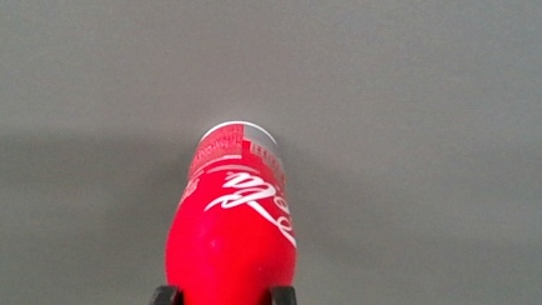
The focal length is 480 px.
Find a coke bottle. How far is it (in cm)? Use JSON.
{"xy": [231, 245], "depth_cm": 16.2}
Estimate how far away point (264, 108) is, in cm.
28.3
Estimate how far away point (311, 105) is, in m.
0.284
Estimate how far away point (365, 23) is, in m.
0.271
